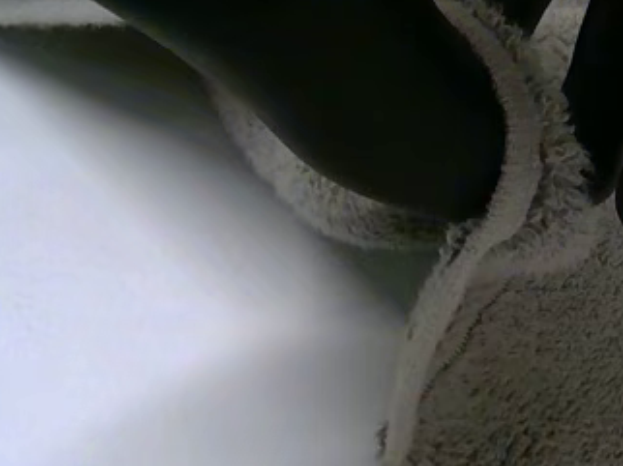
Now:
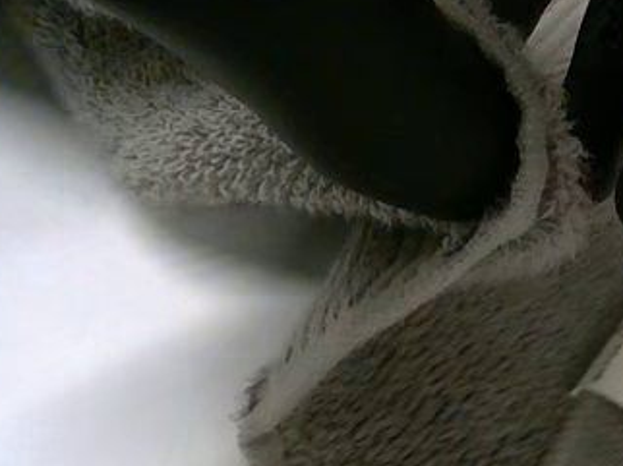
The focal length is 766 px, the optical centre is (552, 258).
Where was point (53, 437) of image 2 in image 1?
[216, 461]
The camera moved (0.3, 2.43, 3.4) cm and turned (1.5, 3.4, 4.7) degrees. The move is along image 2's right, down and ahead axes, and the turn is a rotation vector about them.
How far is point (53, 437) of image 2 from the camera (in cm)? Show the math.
In image 1: (216, 461)
Lens distortion: too large to triangulate
Depth ~ 11.8 cm
